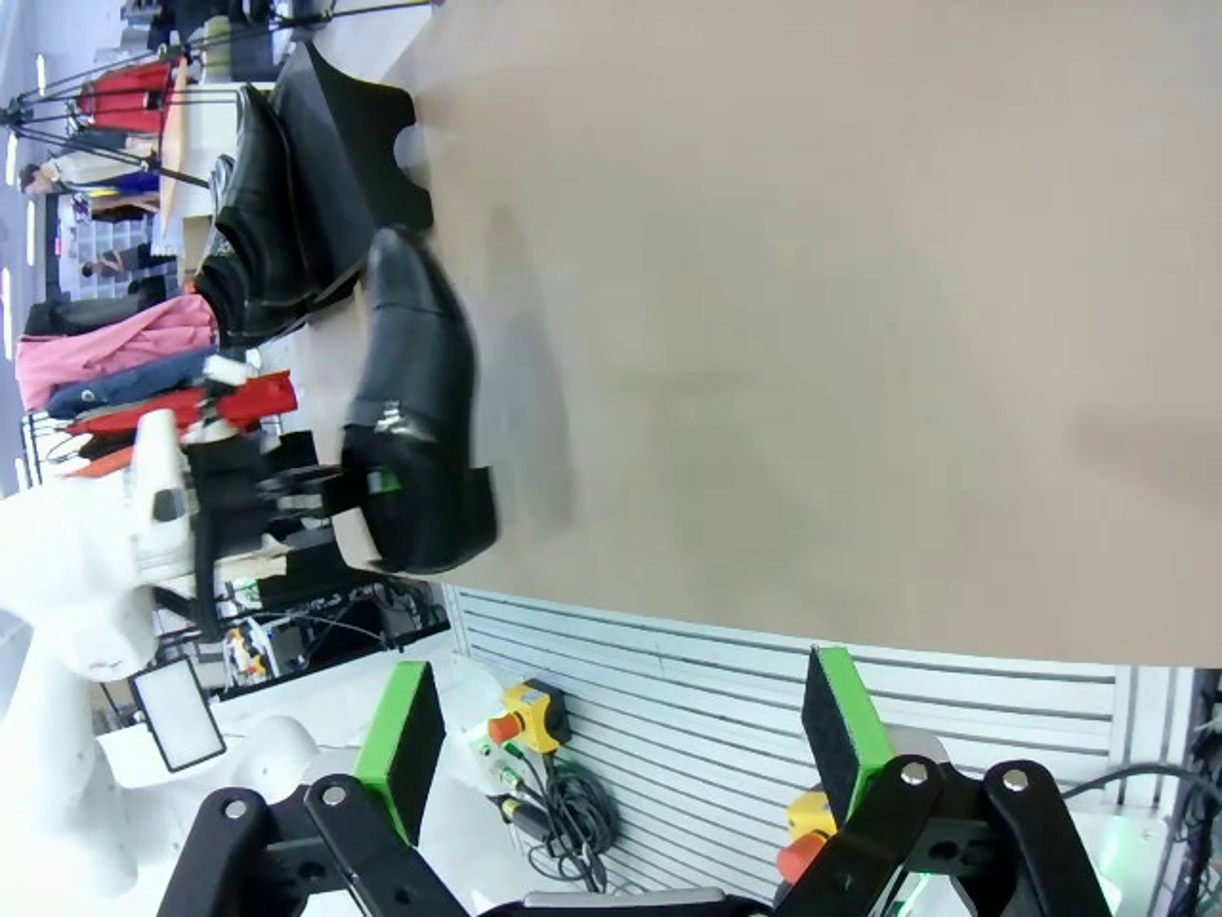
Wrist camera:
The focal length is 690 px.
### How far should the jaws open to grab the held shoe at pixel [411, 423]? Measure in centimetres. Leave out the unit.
9.5

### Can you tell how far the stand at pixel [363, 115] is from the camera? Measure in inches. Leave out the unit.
23.3

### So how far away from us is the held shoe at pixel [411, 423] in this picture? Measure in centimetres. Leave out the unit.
48.4

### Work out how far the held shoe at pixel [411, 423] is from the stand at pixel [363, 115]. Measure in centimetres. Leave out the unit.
34.8

